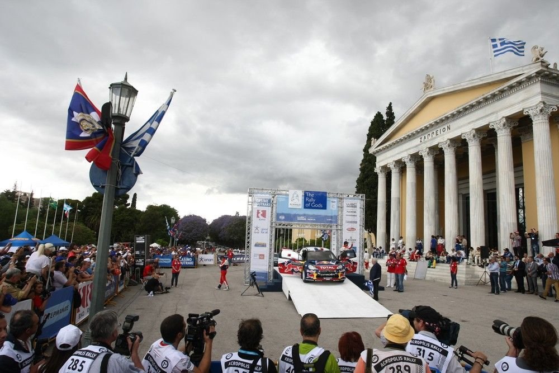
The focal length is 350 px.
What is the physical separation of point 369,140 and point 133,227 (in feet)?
160

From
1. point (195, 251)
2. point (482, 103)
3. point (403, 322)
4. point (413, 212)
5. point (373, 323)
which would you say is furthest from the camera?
point (195, 251)

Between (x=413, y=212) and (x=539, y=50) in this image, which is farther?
(x=413, y=212)

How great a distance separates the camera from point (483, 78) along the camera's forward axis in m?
25.0

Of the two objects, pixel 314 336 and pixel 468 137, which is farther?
pixel 468 137

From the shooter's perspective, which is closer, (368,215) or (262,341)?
(262,341)

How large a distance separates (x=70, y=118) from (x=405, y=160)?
3169cm

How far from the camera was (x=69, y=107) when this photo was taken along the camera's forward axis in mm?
5738

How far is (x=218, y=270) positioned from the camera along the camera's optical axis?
29.6 meters

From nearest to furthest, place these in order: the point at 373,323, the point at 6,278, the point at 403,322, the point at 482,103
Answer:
1. the point at 403,322
2. the point at 6,278
3. the point at 373,323
4. the point at 482,103

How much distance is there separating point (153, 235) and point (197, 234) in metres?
9.14

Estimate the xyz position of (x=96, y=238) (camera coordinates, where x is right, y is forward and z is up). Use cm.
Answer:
(-2755, 5291, -782)

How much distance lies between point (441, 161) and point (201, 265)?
2675 cm

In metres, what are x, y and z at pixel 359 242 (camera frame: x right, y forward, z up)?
(4.73, 20.88, -3.32)

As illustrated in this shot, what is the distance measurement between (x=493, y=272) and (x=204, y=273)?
19164 millimetres

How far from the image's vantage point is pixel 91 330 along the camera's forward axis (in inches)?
122

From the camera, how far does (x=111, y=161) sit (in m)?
5.47

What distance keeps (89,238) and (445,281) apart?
136 feet

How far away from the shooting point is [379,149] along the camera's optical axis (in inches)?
1467

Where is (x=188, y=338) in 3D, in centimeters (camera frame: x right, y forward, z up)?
(-92, 357, -154)

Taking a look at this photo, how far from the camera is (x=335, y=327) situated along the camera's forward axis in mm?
10000

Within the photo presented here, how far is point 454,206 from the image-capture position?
1078 inches

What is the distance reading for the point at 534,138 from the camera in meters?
21.4
